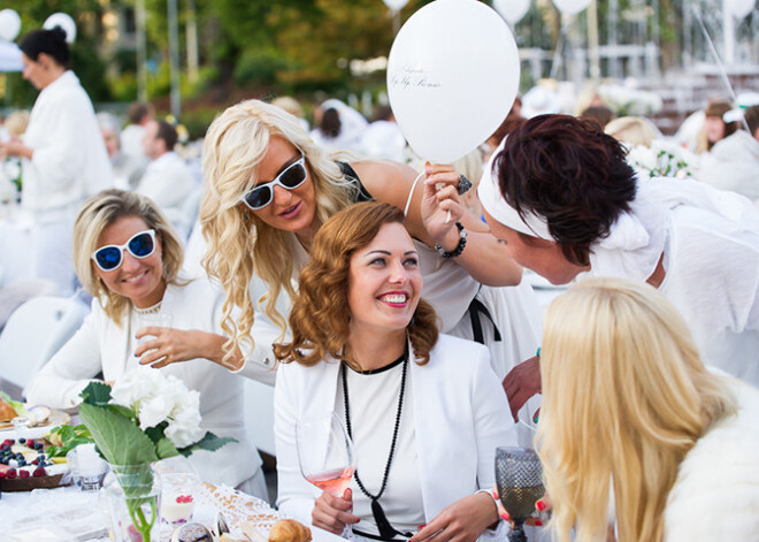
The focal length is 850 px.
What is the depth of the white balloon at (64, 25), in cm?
713.3
